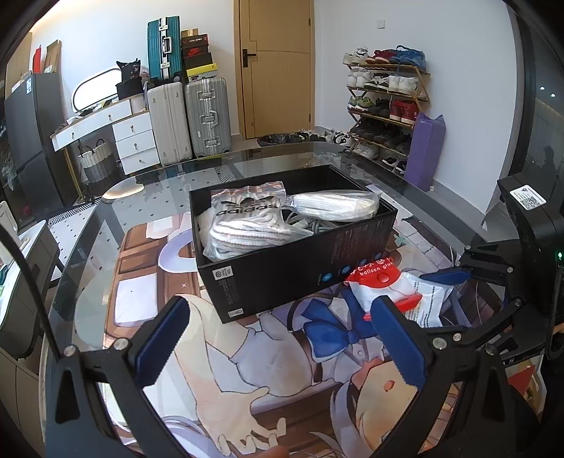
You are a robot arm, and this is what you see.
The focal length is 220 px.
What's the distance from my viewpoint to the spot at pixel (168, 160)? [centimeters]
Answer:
160.3
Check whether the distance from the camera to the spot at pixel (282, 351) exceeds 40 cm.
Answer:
Nope
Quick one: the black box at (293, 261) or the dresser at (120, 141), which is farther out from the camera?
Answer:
dresser
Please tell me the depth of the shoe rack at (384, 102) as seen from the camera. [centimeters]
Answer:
131.1
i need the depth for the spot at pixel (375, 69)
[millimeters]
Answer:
1190
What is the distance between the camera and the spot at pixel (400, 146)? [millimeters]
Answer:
1289
